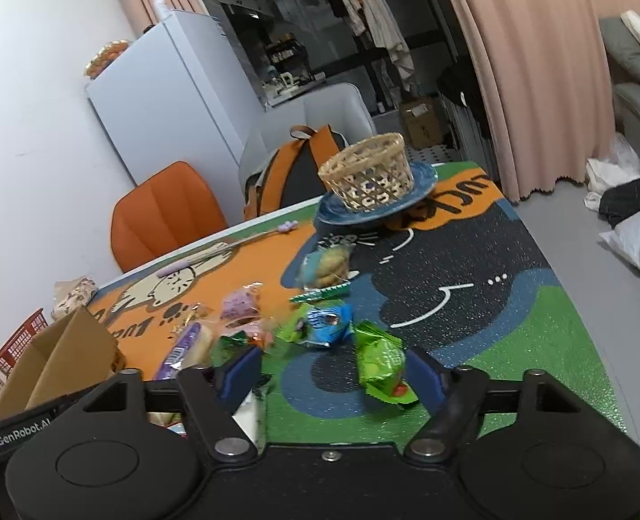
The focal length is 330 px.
### I'm trying to figure out how much farther back the surface at <557, 146> is than the blue plate at <419, 188>. Any idea?
About 0.923 m.

### I'm trying to figure out how much farther back the surface at <531, 65> is than the green packet at <382, 365>. Any idea?
About 0.897 m.

### I'm trying to figure out how much farther back the surface at <76, 147> is than the blue packet at <328, 327>. Any idea?
About 0.739 m.

### How far is the surface at <348, 349> from where the picture was taken?
About 0.252 m.

### What's the length of the vector from the blue packet at <328, 327> to the green packet at <382, 365>?
About 0.073 m.

### What's the depth of the surface at <229, 93> in this frame?
About 1.129 m.

### Of the surface at <195, 356> and the surface at <96, 239>, is the latter farther from the camera? (Y/N)
Y.

